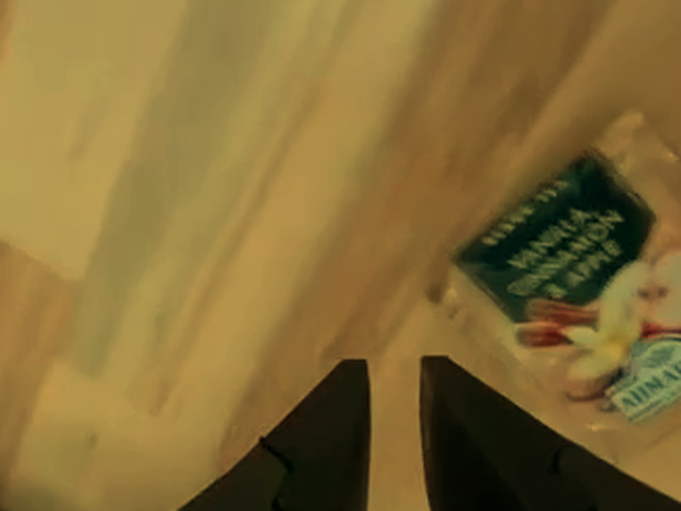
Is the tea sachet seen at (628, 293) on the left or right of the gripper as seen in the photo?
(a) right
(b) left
(a) right
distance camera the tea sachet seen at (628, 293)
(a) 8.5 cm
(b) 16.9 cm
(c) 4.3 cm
(b) 16.9 cm
